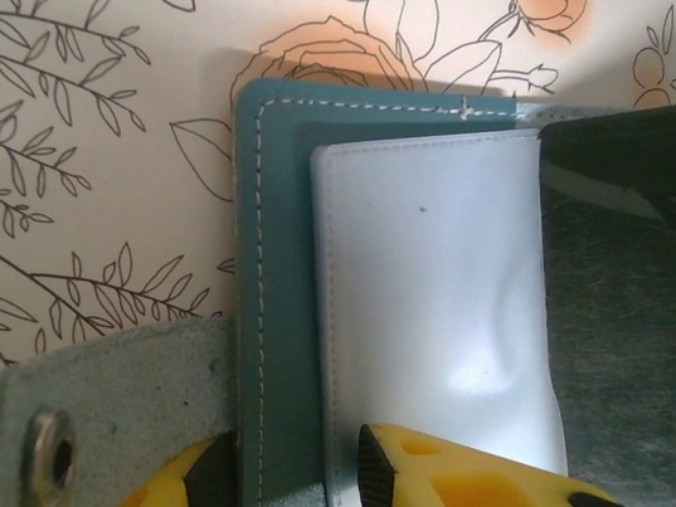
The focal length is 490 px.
**Quick one: is the card holder at x=432, y=291 leftward of the tool tip?**
no

**How far ahead of your fingertips is the card holder at x=432, y=291, counting only the way the gripper faces?**
0.012 m

**Work out whether, in its camera frame, the gripper shifts up or down to point straight at the card holder at x=432, y=291.**
up

